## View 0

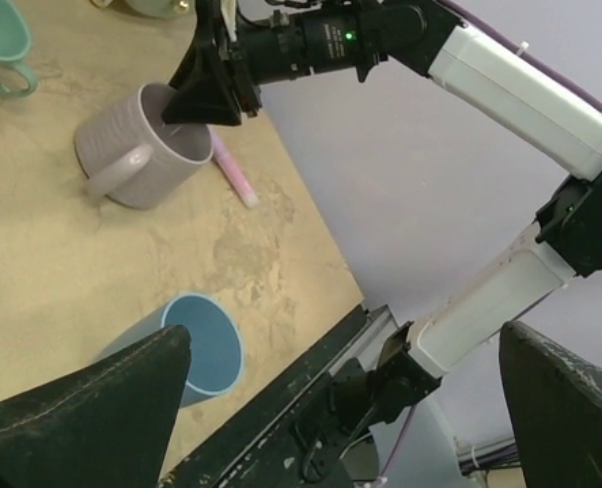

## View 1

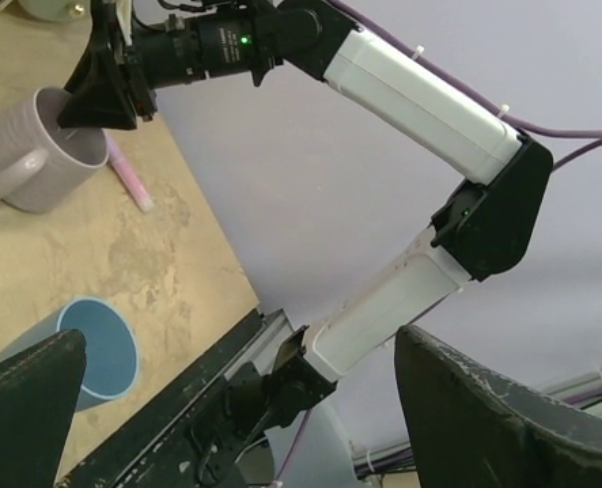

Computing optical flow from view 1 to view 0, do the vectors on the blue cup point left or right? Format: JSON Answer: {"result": "right"}
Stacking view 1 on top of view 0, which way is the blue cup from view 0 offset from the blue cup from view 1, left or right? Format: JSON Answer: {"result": "right"}
